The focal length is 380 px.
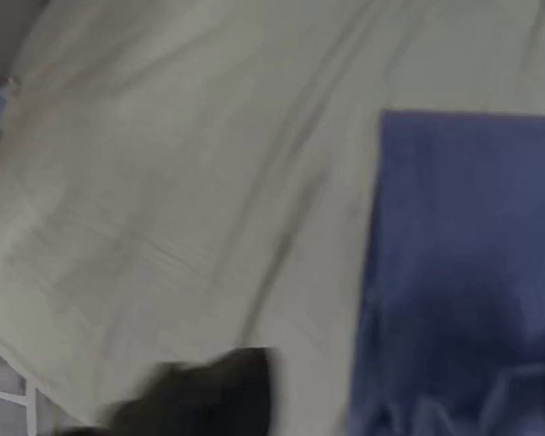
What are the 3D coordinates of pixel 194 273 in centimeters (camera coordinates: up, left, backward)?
(-2.6, 3.9, -18.4)

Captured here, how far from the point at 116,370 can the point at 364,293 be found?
0.138m

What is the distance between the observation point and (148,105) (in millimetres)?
233

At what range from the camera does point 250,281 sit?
0.563ft

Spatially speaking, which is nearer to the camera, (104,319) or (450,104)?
(450,104)

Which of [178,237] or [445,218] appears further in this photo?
[178,237]

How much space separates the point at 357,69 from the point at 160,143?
0.389ft

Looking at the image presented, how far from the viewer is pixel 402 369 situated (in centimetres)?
14.1

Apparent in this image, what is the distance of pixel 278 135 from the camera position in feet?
0.621

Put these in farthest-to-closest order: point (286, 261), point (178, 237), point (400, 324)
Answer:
point (178, 237), point (286, 261), point (400, 324)

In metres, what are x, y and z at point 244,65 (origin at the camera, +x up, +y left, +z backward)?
(0.087, 0.021, -0.214)

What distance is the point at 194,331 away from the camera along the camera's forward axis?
0.576 ft

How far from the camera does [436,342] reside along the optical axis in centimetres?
13.7

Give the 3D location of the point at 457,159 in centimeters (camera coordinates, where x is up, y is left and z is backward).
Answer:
(2.6, -7.9, -14.8)

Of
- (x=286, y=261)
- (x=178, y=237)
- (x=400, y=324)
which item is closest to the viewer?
(x=400, y=324)

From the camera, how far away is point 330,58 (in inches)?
7.61

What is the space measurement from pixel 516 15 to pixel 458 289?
160mm

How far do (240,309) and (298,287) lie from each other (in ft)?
0.095

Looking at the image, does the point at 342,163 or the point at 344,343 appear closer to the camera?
the point at 344,343

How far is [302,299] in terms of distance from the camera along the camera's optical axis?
16.0 centimetres

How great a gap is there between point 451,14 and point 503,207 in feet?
0.392

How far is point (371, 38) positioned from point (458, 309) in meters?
0.149

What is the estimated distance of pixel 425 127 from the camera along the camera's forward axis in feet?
0.523
